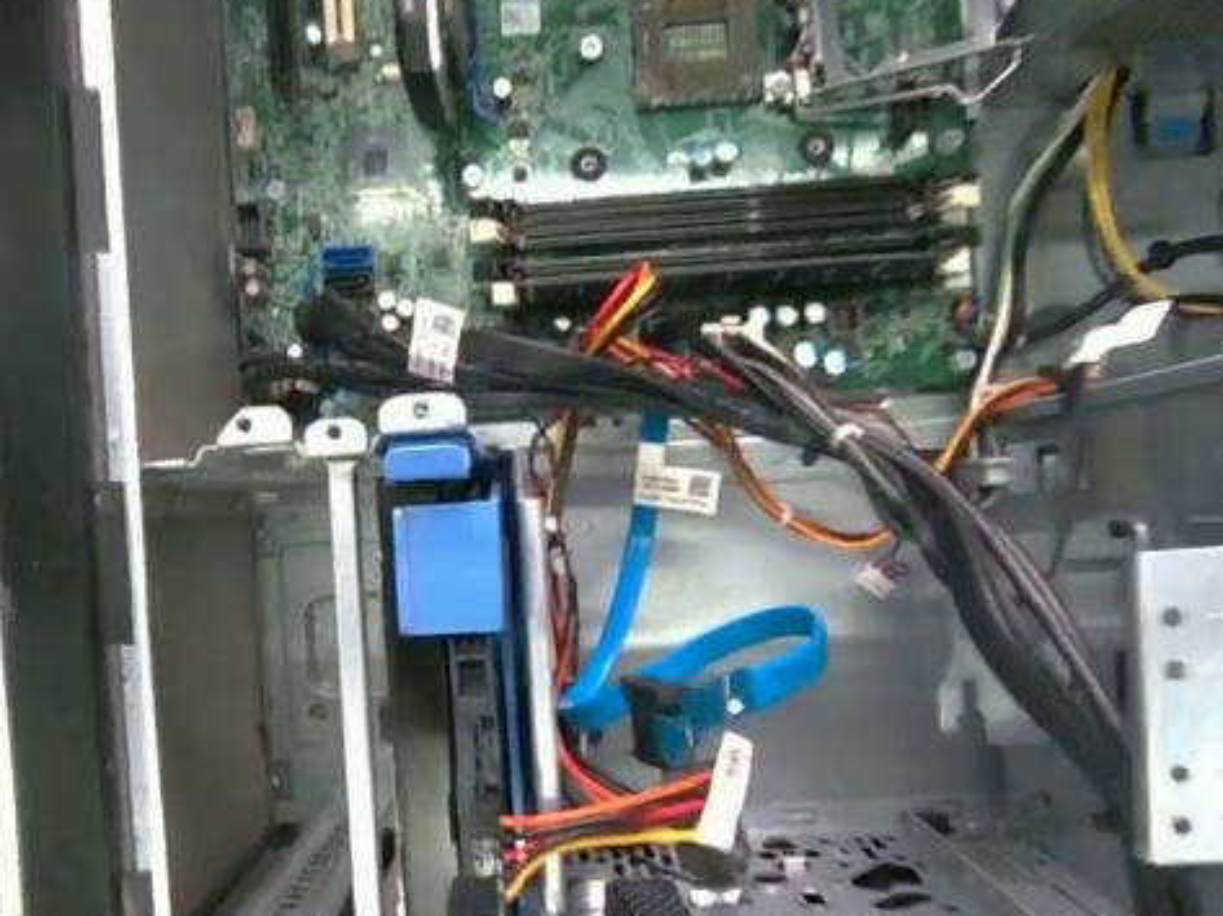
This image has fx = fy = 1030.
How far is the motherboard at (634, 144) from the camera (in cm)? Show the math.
Actual size ≈ 24.3 cm
Opposite edges: (233, 144), (970, 144)
Size in pixels = 970 - 233 = 737 px
Distance from the camera = focal length * actual size / size in pixels = 1030 * 24.3 / 737 = 34.0 cm
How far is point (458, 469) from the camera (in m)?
0.202
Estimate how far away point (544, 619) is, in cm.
21.6
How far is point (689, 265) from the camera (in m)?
0.329
